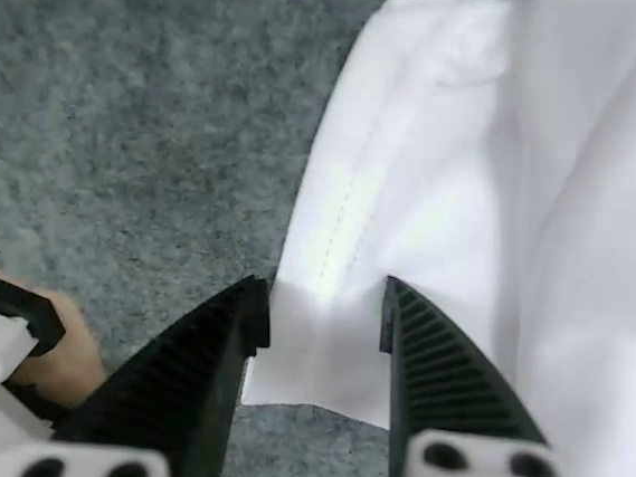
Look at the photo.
[request] How much distance separates the camera from the spot at pixel <571, 136>?
A. 14 centimetres
B. 9 centimetres
[reply] B
[request] What depth does the camera see the white shirt at <453, 184> at?
A. 1 centimetre
B. 10 centimetres
C. 5 centimetres
D. 2 centimetres
[reply] B
[request] What is the distance between the camera and the spot at pixel <371, 447>?
A. 10 centimetres
B. 15 centimetres
[reply] B
[request] What's the distance to the spot at pixel <576, 61> from the camera position?
A. 8 centimetres
B. 16 centimetres
C. 30 centimetres
D. 4 centimetres
[reply] A
[request] Estimate, in the real 3D scene, the distance from the spot at pixel <6, 316> to the white shirt at <453, 184>.
A. 12 centimetres
B. 21 centimetres
[reply] A
[request] Which is closest to the camera between the spot at pixel <508, 191> and the spot at pixel <6, 316>?
A. the spot at pixel <508, 191>
B. the spot at pixel <6, 316>
[reply] A
[request] Give the depth of the spot at pixel <198, 53> relative to the camera.
A. 5 centimetres
B. 29 centimetres
C. 16 centimetres
D. 9 centimetres
[reply] D
